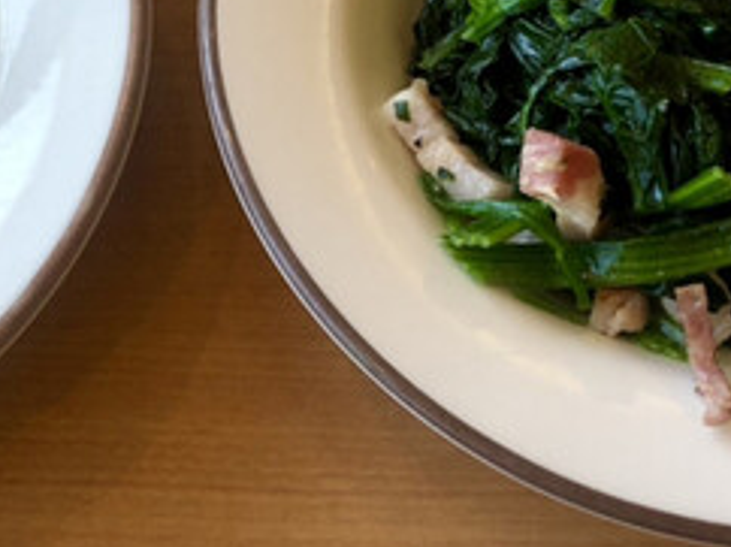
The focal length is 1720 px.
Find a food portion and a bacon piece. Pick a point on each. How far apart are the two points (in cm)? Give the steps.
Food portion: pixel (672, 77), depth ≈ 35.7 cm
Bacon piece: pixel (705, 352), depth ≈ 33.8 cm
Offset in the image plane ≈ 5.4 cm
Depth offset = 35.7 - 33.8 = 1.9 cm
Straight-line distance = sqrt(offset in the image plane^2 + depth offset^2) = sqrt(5.4^2 + 1.9^2) = 5.7 cm
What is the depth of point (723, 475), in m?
0.32
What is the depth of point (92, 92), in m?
0.35
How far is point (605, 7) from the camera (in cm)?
36.2
